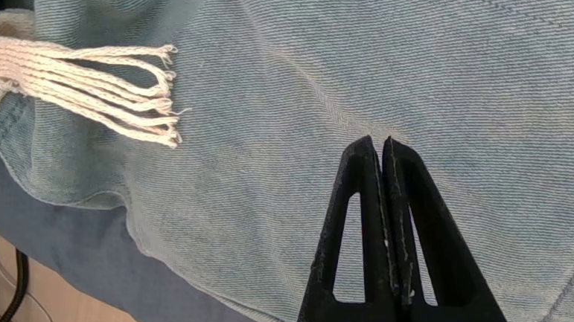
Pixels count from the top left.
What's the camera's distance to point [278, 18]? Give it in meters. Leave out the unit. 0.184
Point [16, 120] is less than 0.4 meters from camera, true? Yes
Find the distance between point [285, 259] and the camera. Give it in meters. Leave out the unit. 0.217
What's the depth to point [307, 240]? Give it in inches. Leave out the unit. 8.3
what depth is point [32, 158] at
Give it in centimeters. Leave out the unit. 24.5
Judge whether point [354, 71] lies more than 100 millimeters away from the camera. Yes
